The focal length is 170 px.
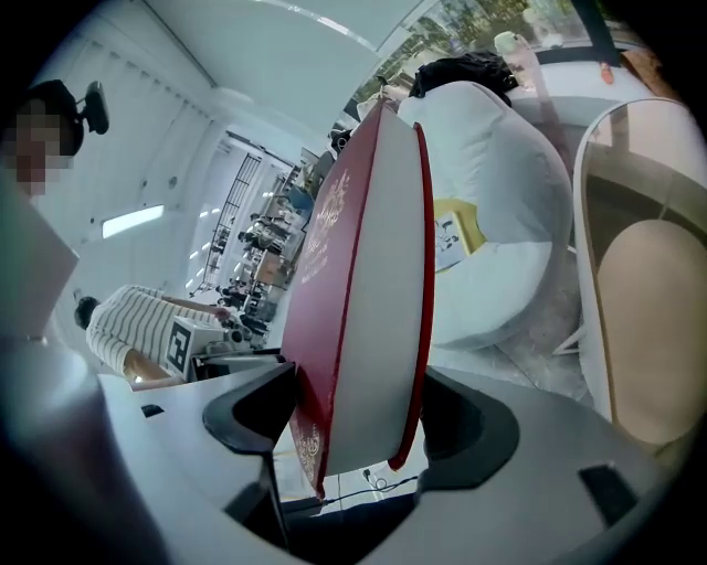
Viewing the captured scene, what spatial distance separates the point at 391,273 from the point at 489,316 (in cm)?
37.9

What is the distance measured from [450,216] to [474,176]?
0.18 metres

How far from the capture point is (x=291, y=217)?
3732 mm

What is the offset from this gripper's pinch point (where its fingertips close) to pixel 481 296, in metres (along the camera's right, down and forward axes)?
(0.308, -0.026, 0.235)

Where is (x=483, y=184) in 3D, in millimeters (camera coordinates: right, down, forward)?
(330, -257, 327)

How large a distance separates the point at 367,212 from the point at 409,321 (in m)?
0.05

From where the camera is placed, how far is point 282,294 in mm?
3863

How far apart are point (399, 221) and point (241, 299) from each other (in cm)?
492.7

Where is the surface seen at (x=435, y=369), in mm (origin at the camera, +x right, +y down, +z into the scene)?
(37, 39, 68)

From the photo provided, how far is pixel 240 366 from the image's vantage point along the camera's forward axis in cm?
13.6

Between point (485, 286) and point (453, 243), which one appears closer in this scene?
point (485, 286)

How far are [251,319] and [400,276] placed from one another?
4478 millimetres

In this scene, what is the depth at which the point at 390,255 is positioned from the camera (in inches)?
2.52

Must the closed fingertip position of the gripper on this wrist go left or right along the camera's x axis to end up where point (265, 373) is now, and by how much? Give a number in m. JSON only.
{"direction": "left", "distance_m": 0.031}

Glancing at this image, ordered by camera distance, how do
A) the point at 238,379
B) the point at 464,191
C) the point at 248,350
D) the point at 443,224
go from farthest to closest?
1. the point at 443,224
2. the point at 464,191
3. the point at 248,350
4. the point at 238,379

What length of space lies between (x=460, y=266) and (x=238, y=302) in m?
4.87

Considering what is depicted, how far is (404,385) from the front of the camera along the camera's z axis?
0.196 feet

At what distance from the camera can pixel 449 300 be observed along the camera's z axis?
44.9 cm

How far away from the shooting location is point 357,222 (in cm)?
6.4

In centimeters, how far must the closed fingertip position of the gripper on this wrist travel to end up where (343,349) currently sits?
6.1

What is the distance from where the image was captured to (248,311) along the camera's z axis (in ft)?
11.93

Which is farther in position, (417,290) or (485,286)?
(485,286)

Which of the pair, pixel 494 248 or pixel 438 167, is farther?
pixel 438 167

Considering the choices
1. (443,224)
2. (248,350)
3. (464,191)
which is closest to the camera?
(248,350)

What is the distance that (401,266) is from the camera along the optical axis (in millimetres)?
65

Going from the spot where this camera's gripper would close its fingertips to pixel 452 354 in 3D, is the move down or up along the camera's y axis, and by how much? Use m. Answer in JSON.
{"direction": "down", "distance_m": 0.202}

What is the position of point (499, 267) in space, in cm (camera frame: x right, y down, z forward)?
(33.0, -4.0, 30.8)
